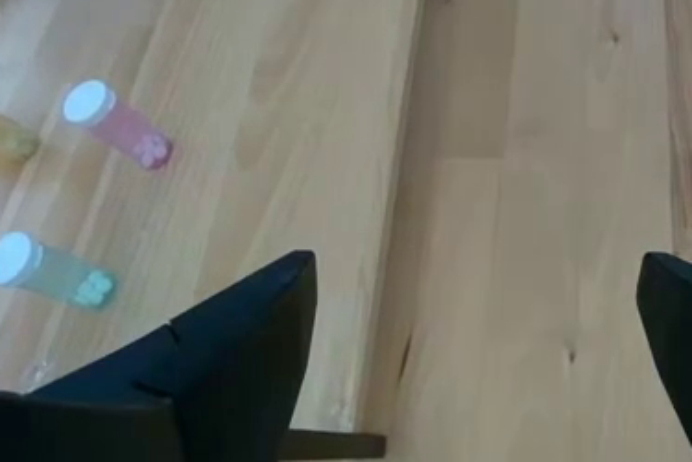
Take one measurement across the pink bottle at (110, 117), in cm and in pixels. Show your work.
True span ≈ 6.5 cm
Endpoints: (70, 93), (170, 153)
Span in pixels = √((170 − 70)² + (153 − 93)²) = 117 px
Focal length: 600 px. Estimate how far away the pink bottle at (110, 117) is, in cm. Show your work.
Distance = focal length × true span / span in pixels = 600 × 6.5 / 117 = 33.3 cm
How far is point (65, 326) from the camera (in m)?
0.336
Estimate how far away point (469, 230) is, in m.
0.347
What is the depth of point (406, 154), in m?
0.380
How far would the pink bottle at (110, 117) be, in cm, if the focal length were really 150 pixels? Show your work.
Distance = focal length × true span / span in pixels = 150 × 6.5 / 117 = 8.3 cm
